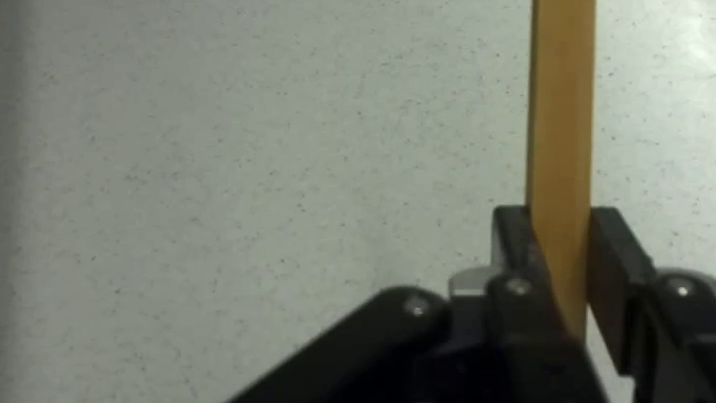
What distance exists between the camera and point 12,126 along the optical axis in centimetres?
47.3

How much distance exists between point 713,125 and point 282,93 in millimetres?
228

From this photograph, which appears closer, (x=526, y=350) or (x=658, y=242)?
(x=526, y=350)

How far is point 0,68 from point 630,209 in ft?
1.353

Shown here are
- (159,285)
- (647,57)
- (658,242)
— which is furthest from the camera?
(159,285)

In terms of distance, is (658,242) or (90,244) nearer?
(658,242)

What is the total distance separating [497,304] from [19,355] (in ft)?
1.127

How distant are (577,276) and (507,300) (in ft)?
0.135

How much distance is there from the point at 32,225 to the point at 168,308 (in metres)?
0.111

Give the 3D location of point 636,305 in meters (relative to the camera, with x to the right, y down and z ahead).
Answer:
(0.050, 0.019, 0.127)

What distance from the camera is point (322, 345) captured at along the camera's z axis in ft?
0.368

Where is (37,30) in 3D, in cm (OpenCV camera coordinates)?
(-21.6, -11.7, 50.7)

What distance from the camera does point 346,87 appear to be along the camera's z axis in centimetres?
40.1

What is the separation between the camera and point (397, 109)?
0.383m

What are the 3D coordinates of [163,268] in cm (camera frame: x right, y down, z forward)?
(-10.0, 3.4, 39.0)

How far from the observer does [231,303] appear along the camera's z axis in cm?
36.8

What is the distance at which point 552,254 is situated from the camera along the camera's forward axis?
0.516ft

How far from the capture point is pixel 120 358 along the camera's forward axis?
0.376 metres

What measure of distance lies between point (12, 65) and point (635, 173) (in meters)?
0.403

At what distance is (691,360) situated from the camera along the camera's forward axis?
0.326 feet

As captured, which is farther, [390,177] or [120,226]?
[120,226]

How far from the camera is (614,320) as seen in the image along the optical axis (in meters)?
0.141

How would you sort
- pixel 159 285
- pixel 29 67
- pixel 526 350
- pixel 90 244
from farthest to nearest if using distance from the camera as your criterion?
1. pixel 29 67
2. pixel 90 244
3. pixel 159 285
4. pixel 526 350
